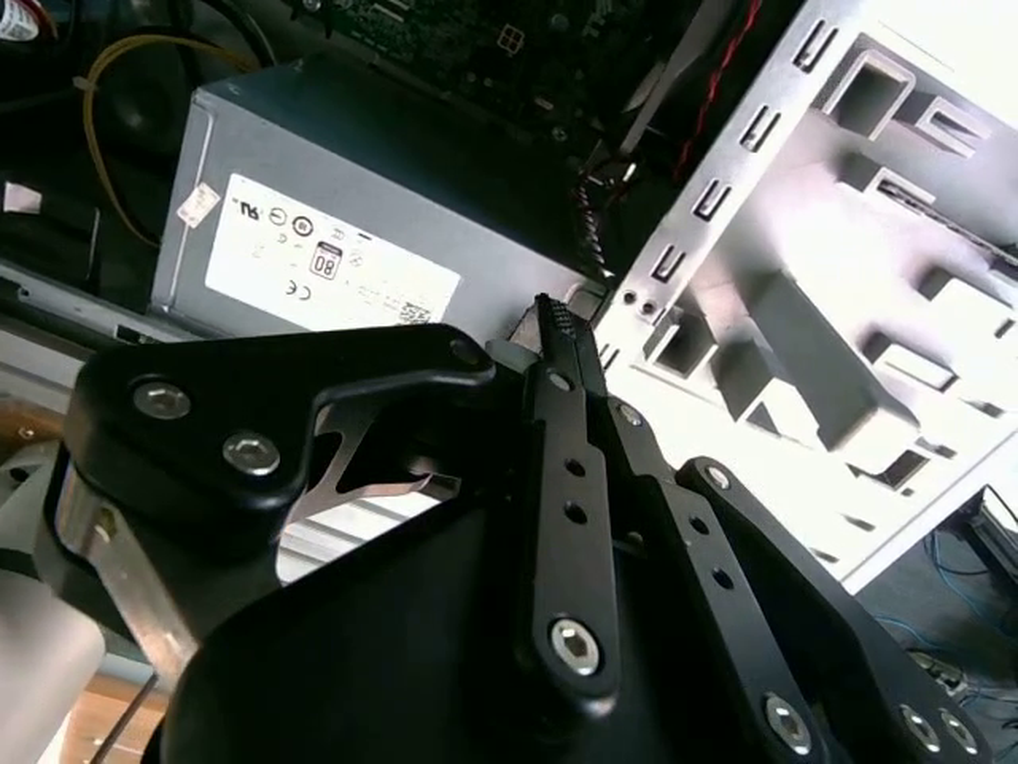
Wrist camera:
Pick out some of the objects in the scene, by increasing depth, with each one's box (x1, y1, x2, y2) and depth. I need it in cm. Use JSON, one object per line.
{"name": "grey metal power supply", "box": [151, 57, 601, 342], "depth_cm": 19.6}
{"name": "yellow cable", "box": [83, 33, 258, 247], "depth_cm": 26.7}
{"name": "green circuit board", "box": [324, 0, 646, 150], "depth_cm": 30.1}

